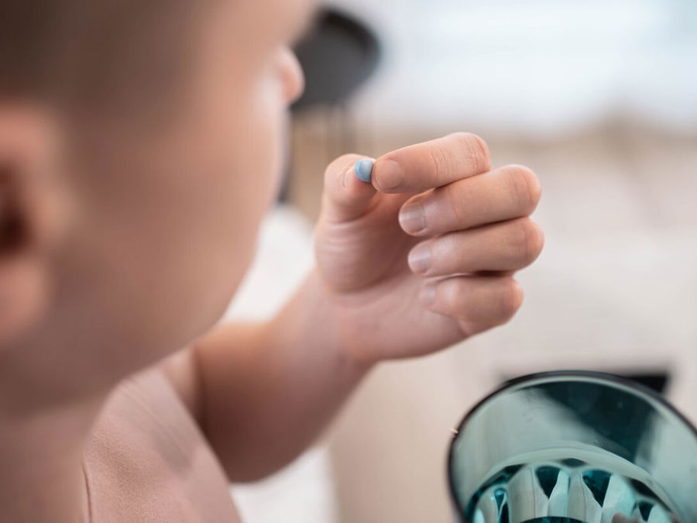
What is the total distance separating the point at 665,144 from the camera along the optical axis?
219 cm

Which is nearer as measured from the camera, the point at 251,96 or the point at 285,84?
the point at 251,96

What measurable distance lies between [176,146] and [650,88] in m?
2.19

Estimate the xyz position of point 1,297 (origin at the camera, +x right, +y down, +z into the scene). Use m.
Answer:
(-0.10, 0.01, 0.24)

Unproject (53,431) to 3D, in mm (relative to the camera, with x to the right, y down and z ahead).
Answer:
(-113, 65, 302)

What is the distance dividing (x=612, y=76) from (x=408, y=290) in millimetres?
1892

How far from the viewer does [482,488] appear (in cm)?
30

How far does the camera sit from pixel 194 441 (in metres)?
0.49

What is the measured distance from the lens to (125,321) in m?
0.27

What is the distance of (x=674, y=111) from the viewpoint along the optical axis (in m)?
2.21

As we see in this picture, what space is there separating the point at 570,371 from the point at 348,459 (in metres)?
0.59

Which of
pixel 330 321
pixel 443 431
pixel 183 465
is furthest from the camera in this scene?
pixel 443 431

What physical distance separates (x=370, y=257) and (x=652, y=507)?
0.79 feet

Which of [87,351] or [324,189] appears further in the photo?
[324,189]

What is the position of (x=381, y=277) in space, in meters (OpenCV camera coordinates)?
(0.02, 0.01, 0.52)

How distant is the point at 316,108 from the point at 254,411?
1.11 metres

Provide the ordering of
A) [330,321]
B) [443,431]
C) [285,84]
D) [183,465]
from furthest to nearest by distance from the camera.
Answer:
[443,431]
[330,321]
[183,465]
[285,84]

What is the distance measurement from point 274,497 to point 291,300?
8.8 inches

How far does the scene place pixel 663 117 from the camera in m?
2.22

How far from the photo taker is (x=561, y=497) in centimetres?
33

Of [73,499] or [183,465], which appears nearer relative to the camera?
[73,499]

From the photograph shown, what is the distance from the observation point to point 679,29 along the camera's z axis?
211 centimetres

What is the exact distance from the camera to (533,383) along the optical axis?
312mm
